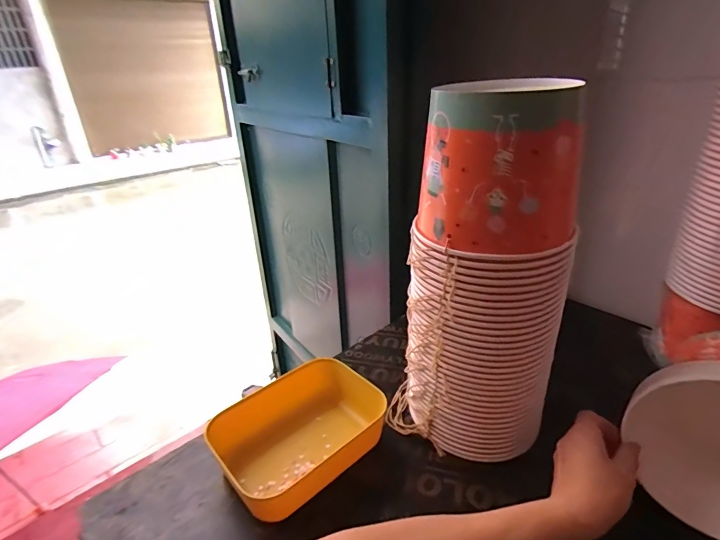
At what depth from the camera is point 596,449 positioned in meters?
0.38

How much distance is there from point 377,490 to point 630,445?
264 millimetres

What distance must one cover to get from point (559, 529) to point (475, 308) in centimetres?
19.7

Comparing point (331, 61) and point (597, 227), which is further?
point (597, 227)

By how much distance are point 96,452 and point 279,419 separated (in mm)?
1716

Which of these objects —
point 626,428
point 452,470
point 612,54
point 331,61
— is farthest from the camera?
point 612,54

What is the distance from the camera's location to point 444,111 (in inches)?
14.05

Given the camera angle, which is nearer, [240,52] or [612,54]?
[612,54]

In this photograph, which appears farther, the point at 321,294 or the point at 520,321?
the point at 321,294

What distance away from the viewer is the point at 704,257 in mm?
495

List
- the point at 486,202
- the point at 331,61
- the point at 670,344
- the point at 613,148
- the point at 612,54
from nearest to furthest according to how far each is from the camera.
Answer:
the point at 486,202 < the point at 670,344 < the point at 331,61 < the point at 612,54 < the point at 613,148

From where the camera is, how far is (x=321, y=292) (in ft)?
3.44

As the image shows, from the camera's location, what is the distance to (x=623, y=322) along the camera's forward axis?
695 millimetres

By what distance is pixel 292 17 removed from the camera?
102.5 centimetres

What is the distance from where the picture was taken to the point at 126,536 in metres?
0.42

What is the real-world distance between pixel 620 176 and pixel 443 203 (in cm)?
91.4

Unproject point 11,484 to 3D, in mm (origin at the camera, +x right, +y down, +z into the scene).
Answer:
(-1484, 912, 1741)

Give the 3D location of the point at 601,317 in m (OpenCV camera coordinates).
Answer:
(0.421, 0.083, 0.712)

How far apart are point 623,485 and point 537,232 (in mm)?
234

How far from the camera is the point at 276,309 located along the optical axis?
1.43 m

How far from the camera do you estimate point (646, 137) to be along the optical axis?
99.3 centimetres

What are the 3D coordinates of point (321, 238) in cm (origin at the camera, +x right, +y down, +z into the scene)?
(-8.7, -7.2, 93.4)

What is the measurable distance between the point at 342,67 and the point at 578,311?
59.6 cm
